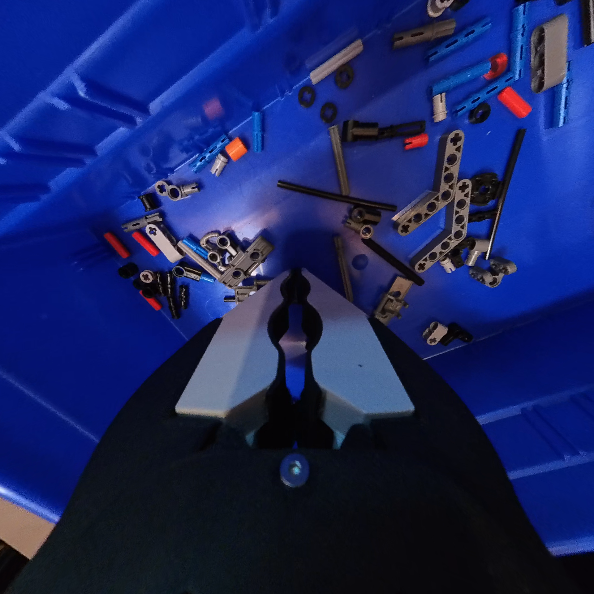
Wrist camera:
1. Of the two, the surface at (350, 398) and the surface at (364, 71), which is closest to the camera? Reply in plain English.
The surface at (350, 398), it seems.
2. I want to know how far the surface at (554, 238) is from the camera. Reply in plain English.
Around 5.6 inches.
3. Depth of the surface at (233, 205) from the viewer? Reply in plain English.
Roughly 5.4 inches from the viewpoint.
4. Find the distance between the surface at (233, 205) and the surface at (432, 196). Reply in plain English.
4.1 inches or so.
